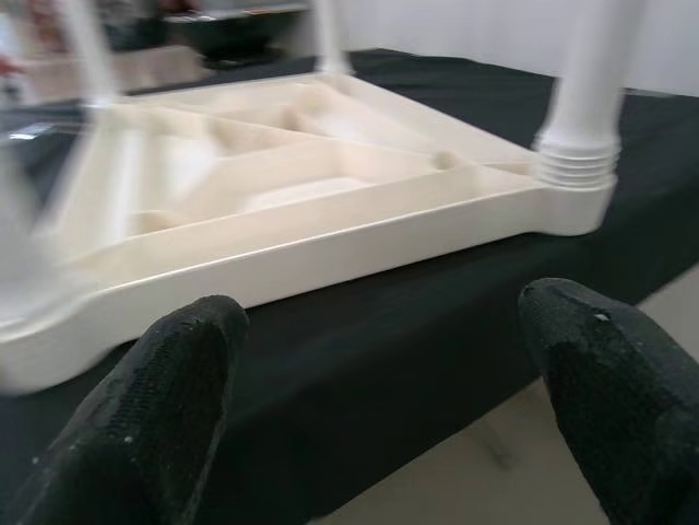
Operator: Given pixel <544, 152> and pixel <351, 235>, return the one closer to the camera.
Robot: pixel <351, 235>
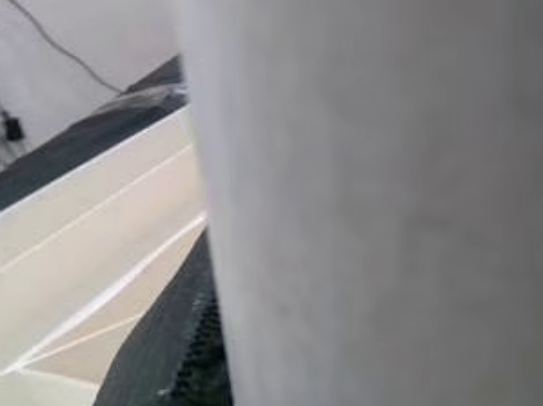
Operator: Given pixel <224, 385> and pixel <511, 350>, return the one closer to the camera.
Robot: pixel <511, 350>
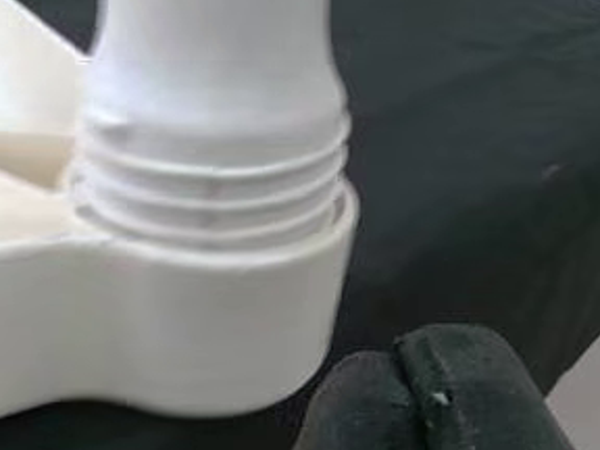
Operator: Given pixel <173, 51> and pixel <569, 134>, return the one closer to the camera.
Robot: pixel <173, 51>
